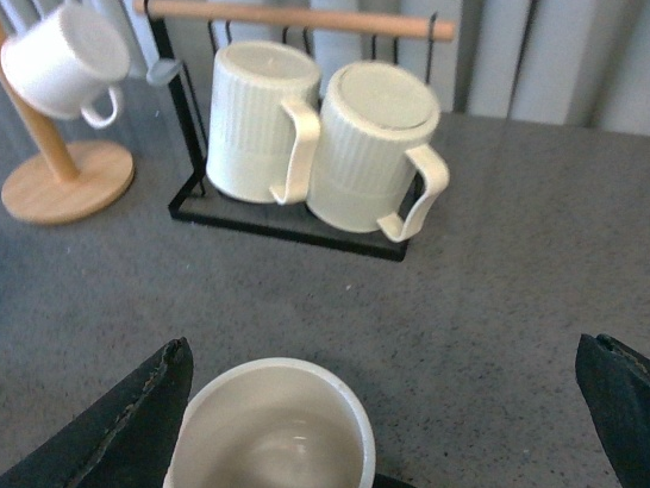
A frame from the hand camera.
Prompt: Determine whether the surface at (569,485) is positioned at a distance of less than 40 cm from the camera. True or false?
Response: true

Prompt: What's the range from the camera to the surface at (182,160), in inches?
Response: 21.3 in or so.

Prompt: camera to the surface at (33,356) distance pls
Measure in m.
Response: It's about 0.367 m away.

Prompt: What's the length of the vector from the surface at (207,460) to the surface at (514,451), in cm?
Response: Estimated: 18.8 cm.

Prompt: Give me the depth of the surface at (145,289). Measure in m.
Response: About 0.407 m.

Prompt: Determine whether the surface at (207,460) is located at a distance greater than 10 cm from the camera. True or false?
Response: true

